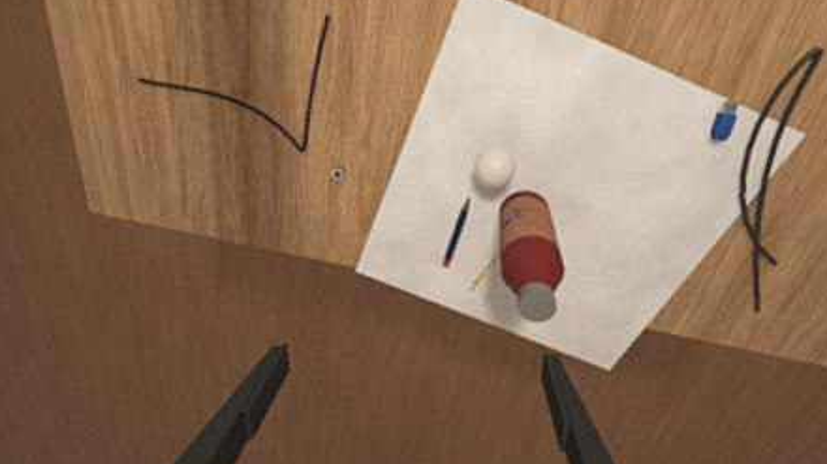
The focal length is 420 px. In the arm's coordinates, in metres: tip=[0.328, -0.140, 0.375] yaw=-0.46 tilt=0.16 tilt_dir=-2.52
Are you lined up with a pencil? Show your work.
Pencil: pixel (455, 233)
Spot straight below the gripper: (470, 100)
Gap right in the image: about -0.010 m
Gap up in the image: about -0.153 m
Image right, in the arm's axes = (cos(yaw), sin(yaw)) = (cos(-0.46), sin(-0.46)) = (0.896, -0.444)
Image up, in the arm's axes = (-sin(yaw), cos(yaw)) = (0.444, 0.896)
Move = gap right * image right + gap up * image up = -0.010 * (0.896, -0.444) + (-0.153) * (0.444, 0.896) = (-0.077, -0.133) m
Goal = tip + move = (0.328, -0.140) + (-0.077, -0.133) = (0.251, -0.273) m
Length of the move = sqrt((-0.077)^2 + (-0.133)^2) = 0.154 m
Lined up (within 0.02 m)? 0.154 >= 0.02, so no
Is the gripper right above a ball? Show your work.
Ball: pixel (495, 168)
Spot straight below the gripper: (470, 100)
Gap right in the image: about 0.029 m
Gap up in the image: about -0.056 m
Image right, in the arm's axes = (cos(yaw), sin(yaw)) = (cos(-0.46), sin(-0.46)) = (0.896, -0.444)
Image up, in the arm's axes = (-sin(yaw), cos(yaw)) = (0.444, 0.896)
Move = gap right * image right + gap up * image up = 0.029 * (0.896, -0.444) + (-0.056) * (0.444, 0.896) = (0.001, -0.063) m
Goal = tip + move = (0.328, -0.140) + (0.001, -0.063) = (0.329, -0.203) m
Length of the move = sqrt(0.001^2 + (-0.063)^2) = 0.063 m
Lined up (within 0.02 m)? 0.063 >= 0.02, so no
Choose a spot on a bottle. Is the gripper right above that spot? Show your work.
Bottle: pixel (530, 254)
Spot straight below the gripper: (470, 100)
Gap right in the image: about 0.062 m
Gap up in the image: about -0.102 m
Image right, in the arm's axes = (cos(yaw), sin(yaw)) = (cos(-0.46), sin(-0.46)) = (0.896, -0.444)
Image up, in the arm's axes = (-sin(yaw), cos(yaw)) = (0.444, 0.896)
Move = gap right * image right + gap up * image up = 0.062 * (0.896, -0.444) + (-0.102) * (0.444, 0.896) = (0.010, -0.119) m
Goal = tip + move = (0.328, -0.140) + (0.010, -0.119) = (0.338, -0.259) m
Length of the move = sqrt(0.010^2 + (-0.119)^2) = 0.119 m
Lined up (within 0.02 m)? 0.119 >= 0.02, so no
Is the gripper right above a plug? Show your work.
Plug: pixel (724, 121)
Spot straight below the gripper: (470, 100)
Gap right in the image: about 0.244 m
Gap up in the image: about -0.006 m
Image right, in the arm's axes = (cos(yaw), sin(yaw)) = (cos(-0.46), sin(-0.46)) = (0.896, -0.444)
Image up, in the arm's axes = (-sin(yaw), cos(yaw)) = (0.444, 0.896)
Move = gap right * image right + gap up * image up = 0.244 * (0.896, -0.444) + (-0.006) * (0.444, 0.896) = (0.216, -0.114) m
Goal = tip + move = (0.328, -0.140) + (0.216, -0.114) = (0.544, -0.254) m
Length of the move = sqrt(0.216^2 + (-0.114)^2) = 0.244 m
Lined up (within 0.02 m)? 0.244 >= 0.02, so no
